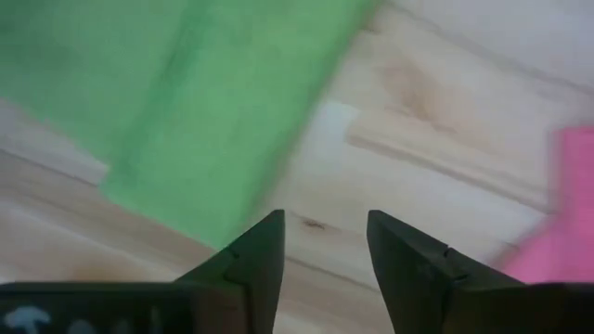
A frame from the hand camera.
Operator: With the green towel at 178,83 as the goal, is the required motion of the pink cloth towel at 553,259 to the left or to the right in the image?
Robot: left
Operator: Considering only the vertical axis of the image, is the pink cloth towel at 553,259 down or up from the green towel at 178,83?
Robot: down
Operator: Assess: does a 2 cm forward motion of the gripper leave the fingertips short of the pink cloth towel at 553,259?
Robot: yes
